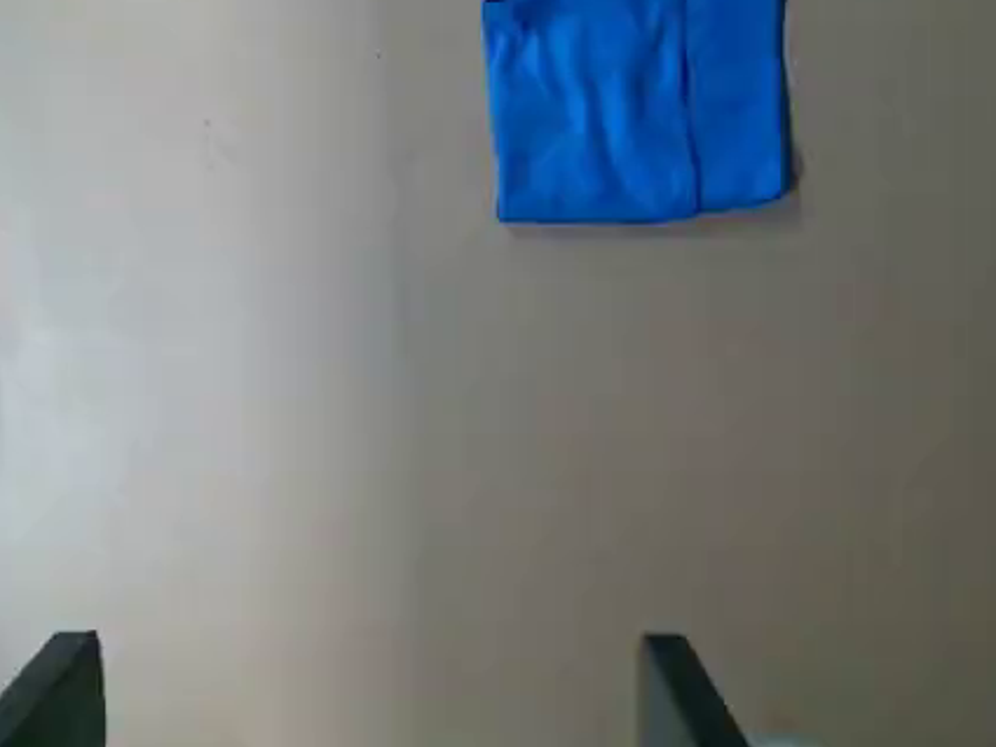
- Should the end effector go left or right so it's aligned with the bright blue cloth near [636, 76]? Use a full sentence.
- To center on the bright blue cloth near [636, 76], the arm must translate right.
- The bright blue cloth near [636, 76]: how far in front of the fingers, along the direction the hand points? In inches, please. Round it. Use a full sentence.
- For the fingertips to be even with the bright blue cloth near [636, 76], the arm must advance 16 in.
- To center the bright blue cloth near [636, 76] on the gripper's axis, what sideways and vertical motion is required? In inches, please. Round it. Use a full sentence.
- The sideways and vertical offset from the gripper's axis to the bright blue cloth near [636, 76] is 5 in right and 6 in up.
